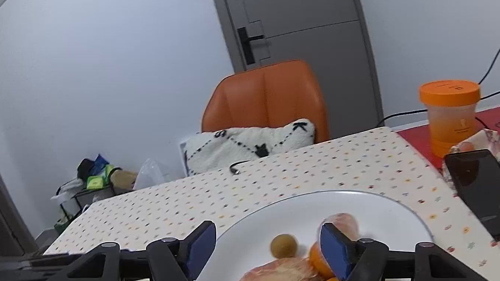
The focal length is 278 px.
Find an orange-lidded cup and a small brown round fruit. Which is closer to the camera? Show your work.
Orange-lidded cup: at (449, 116), depth ≈ 33.3 cm
Small brown round fruit: at (283, 245), depth ≈ 26.3 cm
Depths: 26.3 < 33.3
Closer: small brown round fruit
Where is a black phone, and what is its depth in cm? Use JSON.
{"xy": [487, 192], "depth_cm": 23.9}
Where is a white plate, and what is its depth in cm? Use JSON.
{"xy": [378, 209], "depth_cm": 25.9}
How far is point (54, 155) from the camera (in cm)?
182.4
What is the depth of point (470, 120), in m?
0.326
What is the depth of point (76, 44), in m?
1.527
